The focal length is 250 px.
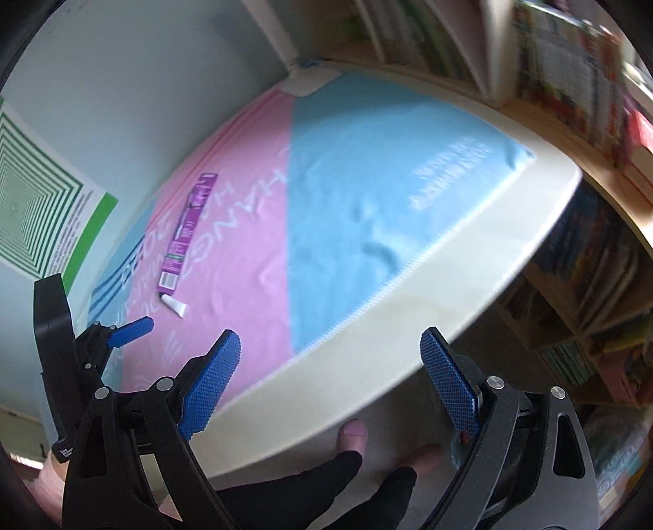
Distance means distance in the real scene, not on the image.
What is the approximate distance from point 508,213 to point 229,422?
365 millimetres

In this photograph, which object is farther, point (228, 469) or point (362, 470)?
point (362, 470)

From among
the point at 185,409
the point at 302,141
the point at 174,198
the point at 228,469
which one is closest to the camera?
the point at 185,409

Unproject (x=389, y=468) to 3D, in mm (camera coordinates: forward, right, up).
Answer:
(706, 227, -775)

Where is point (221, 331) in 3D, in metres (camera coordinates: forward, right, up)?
(0.271, -0.129, -0.078)

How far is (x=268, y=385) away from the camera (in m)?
0.224

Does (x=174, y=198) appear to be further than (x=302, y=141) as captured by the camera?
Yes

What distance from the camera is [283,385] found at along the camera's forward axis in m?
0.219

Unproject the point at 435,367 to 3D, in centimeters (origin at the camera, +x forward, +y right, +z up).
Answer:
(9.4, 4.5, -4.4)

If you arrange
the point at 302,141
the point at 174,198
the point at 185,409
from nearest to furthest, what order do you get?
the point at 185,409 → the point at 302,141 → the point at 174,198

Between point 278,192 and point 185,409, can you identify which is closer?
point 185,409

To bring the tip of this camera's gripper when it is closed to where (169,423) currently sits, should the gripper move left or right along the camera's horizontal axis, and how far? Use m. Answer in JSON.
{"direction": "left", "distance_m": 0.047}

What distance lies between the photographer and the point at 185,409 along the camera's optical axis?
0.200ft

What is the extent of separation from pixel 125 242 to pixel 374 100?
0.693 meters

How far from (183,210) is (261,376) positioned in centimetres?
31.4

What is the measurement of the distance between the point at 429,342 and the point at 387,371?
0.106 m

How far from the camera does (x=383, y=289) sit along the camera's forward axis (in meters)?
0.220

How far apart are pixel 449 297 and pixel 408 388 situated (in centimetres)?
78.1

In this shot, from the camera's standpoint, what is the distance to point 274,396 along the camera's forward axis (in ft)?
0.716

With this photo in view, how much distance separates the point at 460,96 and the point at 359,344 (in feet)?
1.239

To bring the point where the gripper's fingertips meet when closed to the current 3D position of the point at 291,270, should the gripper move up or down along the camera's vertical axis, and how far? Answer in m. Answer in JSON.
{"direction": "up", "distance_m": 0.031}

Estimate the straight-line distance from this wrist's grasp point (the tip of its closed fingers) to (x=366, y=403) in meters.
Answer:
0.107

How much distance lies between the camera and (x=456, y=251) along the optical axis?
0.207m

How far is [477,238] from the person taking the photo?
20.3 cm

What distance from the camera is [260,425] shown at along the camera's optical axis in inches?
8.28

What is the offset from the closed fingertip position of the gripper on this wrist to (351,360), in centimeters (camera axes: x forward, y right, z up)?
(7.8, 1.7, -4.6)

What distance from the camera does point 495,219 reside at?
20.2cm
